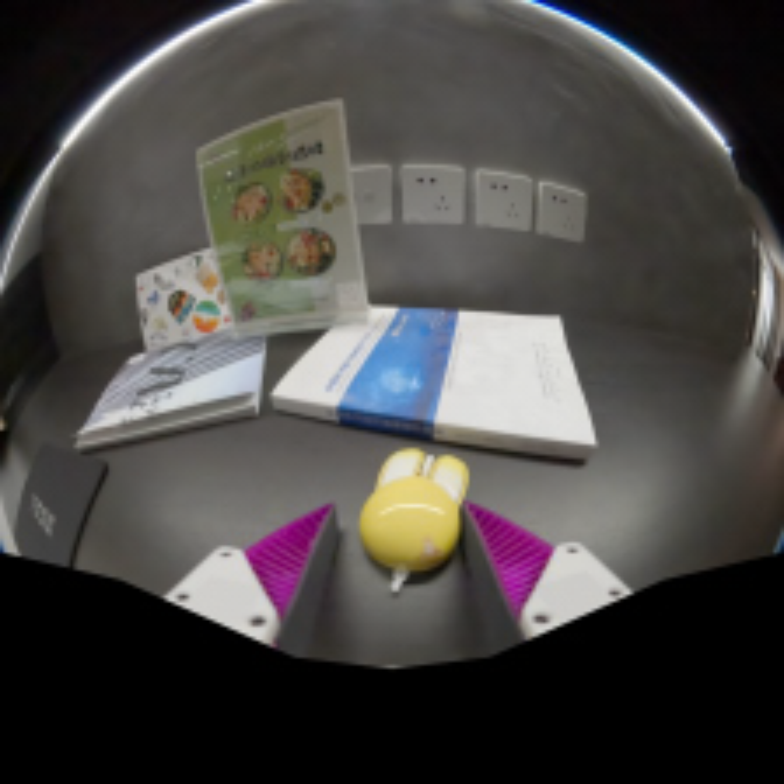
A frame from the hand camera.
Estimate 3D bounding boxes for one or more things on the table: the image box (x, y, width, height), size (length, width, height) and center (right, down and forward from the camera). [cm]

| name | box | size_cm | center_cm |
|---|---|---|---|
| yellow computer mouse | [360, 448, 109, 144] | [8.0, 5.1, 5.5] | [1.5, 7.4, 16.8] |

